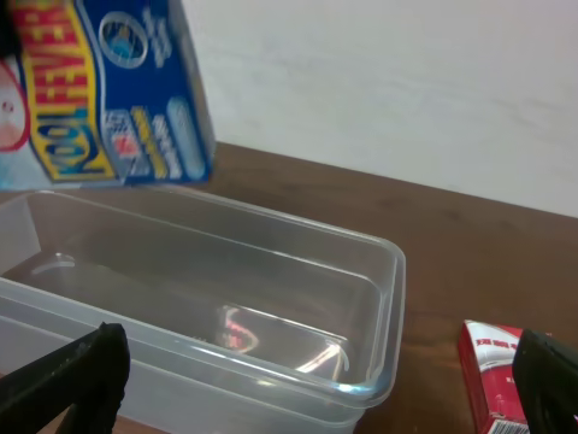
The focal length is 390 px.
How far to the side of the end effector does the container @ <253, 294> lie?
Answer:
2.4 inches to the left
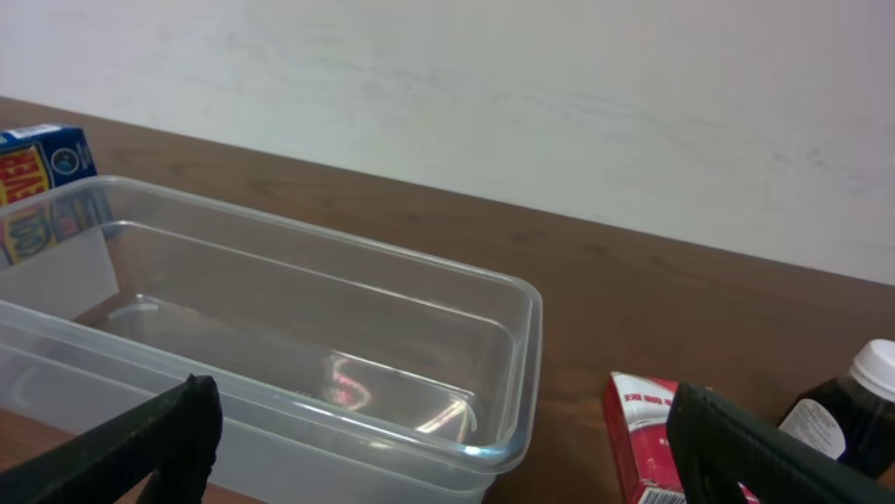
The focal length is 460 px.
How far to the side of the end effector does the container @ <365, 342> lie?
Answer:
2.4 inches to the left
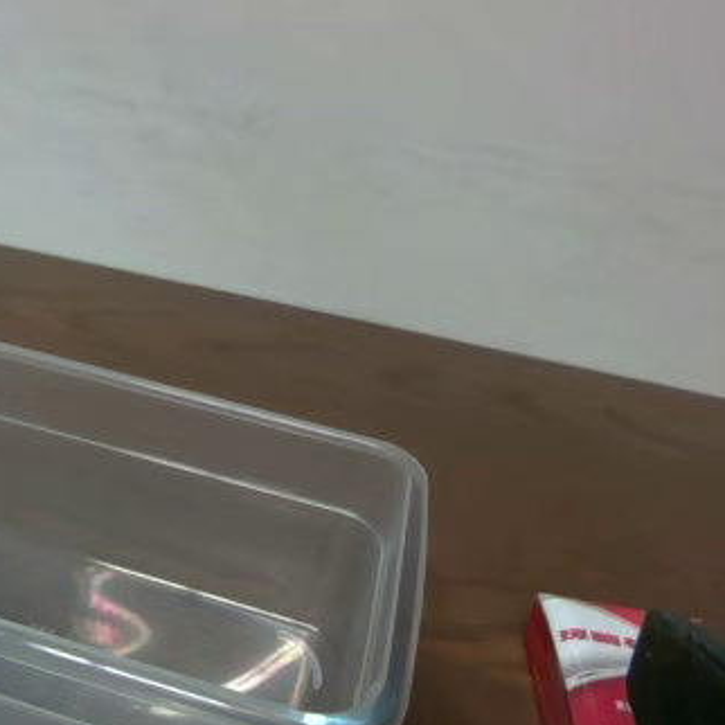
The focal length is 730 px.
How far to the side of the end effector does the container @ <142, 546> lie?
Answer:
2.4 inches to the left
